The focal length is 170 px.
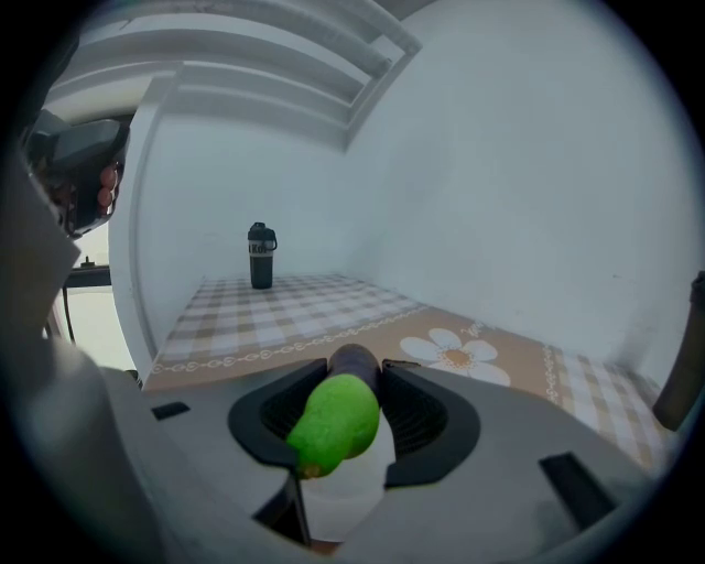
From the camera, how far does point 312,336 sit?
288 mm

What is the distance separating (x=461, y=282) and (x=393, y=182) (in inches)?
16.78

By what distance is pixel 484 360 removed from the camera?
225 millimetres

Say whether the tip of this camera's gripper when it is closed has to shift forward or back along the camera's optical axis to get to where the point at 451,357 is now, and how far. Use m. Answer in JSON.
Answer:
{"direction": "forward", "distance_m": 0.135}

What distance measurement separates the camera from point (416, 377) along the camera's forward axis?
0.07 meters

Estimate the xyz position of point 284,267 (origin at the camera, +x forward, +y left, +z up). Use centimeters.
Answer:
(74.8, 32.1, 5.8)

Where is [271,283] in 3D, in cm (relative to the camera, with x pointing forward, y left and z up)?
(55.0, 28.6, -1.5)

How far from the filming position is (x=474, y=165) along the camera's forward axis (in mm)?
337

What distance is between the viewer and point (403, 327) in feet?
1.13

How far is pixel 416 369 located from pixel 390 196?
2.047 ft

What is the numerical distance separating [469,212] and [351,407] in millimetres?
498

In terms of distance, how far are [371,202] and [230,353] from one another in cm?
68.1

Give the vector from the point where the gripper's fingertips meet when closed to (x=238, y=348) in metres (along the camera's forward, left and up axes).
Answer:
(0.114, 0.173, -0.056)

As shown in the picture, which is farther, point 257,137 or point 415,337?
point 257,137

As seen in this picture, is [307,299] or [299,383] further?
[307,299]

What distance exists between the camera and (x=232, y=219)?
575mm

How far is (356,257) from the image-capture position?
76.2cm

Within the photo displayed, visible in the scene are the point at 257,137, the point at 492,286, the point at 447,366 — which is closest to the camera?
the point at 447,366

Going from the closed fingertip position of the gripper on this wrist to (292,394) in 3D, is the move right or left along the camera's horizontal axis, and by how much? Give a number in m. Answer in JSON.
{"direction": "left", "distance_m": 0.022}

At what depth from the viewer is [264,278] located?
1.698 feet

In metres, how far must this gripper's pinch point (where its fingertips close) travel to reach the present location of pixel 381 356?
0.17

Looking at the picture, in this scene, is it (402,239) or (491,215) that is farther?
(402,239)

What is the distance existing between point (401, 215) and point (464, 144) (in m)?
0.30

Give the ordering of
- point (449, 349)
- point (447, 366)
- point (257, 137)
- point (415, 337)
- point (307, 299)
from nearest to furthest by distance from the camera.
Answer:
point (447, 366)
point (449, 349)
point (415, 337)
point (307, 299)
point (257, 137)

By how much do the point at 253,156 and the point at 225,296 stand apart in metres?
0.59

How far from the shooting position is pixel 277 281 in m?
0.63

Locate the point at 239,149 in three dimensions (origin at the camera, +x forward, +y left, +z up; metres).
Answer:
(0.508, 0.475, 0.548)
